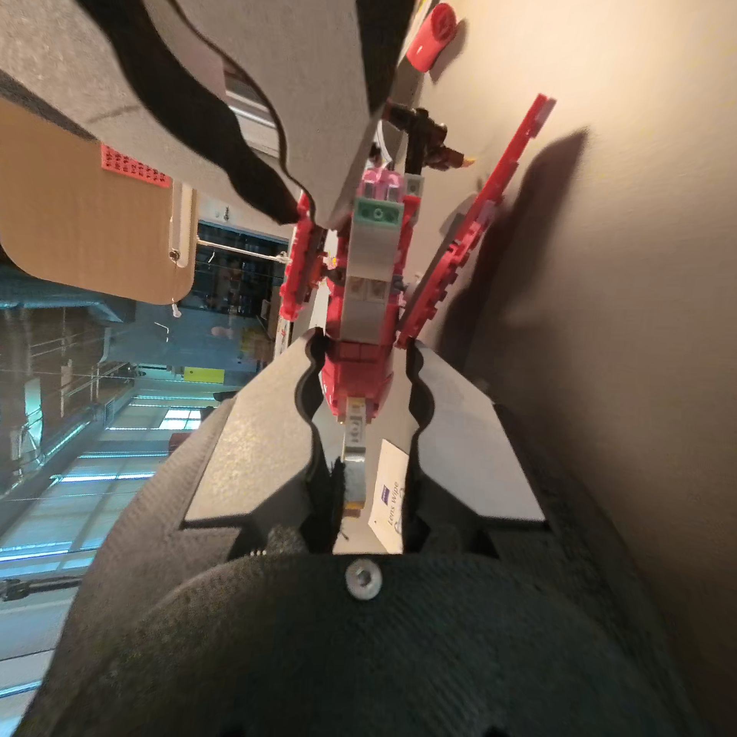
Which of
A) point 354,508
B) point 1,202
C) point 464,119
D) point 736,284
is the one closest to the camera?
point 736,284

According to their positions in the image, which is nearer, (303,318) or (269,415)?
(269,415)

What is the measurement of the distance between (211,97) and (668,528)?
147 millimetres

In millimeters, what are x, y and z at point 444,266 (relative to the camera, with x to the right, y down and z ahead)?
(27, -37, 112)

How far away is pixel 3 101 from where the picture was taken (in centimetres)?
35.5

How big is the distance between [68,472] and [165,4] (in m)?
6.656

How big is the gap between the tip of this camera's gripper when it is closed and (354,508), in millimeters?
78

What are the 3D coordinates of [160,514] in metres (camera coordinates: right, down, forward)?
(-0.043, 0.030, 0.063)

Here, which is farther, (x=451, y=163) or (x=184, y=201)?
(x=184, y=201)

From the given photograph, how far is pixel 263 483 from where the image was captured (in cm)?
6.9

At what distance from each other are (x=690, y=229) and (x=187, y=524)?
0.422 ft

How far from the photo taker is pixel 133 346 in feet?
16.319

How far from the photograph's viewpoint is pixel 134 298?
1.448 feet

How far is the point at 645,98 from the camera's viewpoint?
83 mm

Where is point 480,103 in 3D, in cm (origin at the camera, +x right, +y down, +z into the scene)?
(5.2, -12.2, 14.2)

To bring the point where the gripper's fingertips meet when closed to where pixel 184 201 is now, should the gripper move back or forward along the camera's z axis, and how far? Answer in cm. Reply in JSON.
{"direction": "forward", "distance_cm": 24.0}

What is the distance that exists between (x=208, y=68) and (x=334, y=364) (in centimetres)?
9.3

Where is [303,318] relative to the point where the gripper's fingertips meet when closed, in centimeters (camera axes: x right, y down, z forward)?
(-9.1, -5.5, 28.0)

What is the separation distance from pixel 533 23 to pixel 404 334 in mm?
130

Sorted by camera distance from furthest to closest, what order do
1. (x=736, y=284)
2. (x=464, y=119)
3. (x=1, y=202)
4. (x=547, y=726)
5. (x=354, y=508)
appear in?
(x=1, y=202)
(x=464, y=119)
(x=354, y=508)
(x=736, y=284)
(x=547, y=726)

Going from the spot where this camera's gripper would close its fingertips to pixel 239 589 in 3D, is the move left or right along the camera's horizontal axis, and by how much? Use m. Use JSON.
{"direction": "left", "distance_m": 0.021}

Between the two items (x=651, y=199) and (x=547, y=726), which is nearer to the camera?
(x=547, y=726)

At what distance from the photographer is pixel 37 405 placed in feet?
11.924

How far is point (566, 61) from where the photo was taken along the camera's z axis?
105 mm

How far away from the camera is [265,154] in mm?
3815

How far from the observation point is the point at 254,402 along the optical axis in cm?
9.2

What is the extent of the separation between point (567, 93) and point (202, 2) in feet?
0.380
